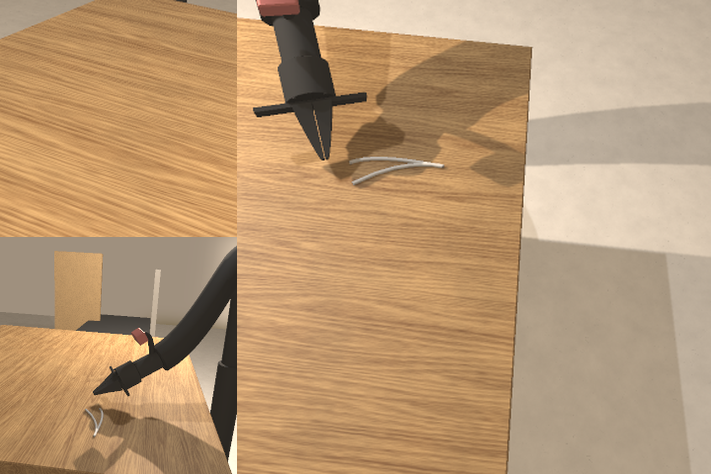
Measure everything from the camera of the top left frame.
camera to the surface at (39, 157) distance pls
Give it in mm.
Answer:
302 mm
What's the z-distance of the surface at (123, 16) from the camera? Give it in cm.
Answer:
61.5 cm
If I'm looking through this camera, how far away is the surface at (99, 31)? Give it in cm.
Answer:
55.0 cm
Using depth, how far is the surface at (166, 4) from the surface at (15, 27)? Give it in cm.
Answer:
197.8 cm
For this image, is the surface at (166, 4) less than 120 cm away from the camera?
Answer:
Yes
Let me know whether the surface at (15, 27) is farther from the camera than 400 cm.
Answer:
No
